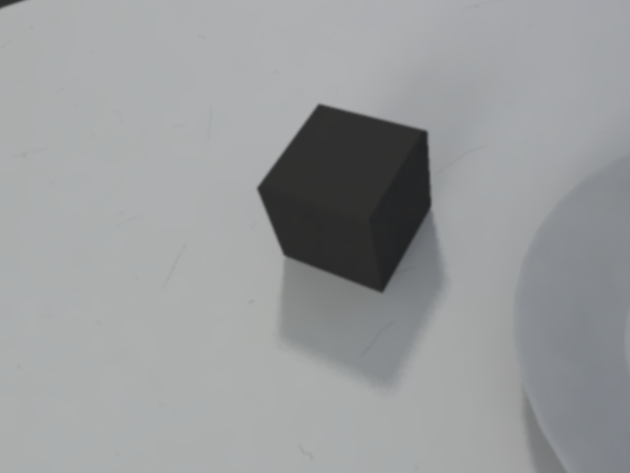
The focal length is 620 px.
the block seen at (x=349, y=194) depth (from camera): 24.3 cm
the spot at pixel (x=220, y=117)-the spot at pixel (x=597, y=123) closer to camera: the spot at pixel (x=597, y=123)
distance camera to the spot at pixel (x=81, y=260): 32.0 cm
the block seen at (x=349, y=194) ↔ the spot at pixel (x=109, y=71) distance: 24.4 cm
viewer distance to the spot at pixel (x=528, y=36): 35.6 cm
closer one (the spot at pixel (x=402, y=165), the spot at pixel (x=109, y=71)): the spot at pixel (x=402, y=165)
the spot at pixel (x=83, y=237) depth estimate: 32.9 cm
